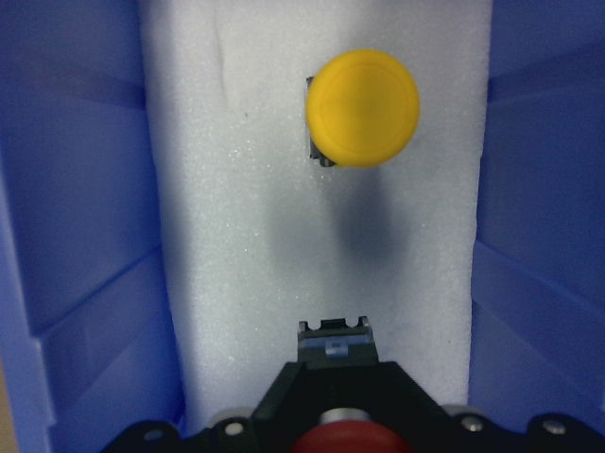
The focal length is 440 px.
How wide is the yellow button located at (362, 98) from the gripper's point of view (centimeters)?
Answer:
3.7 centimeters.
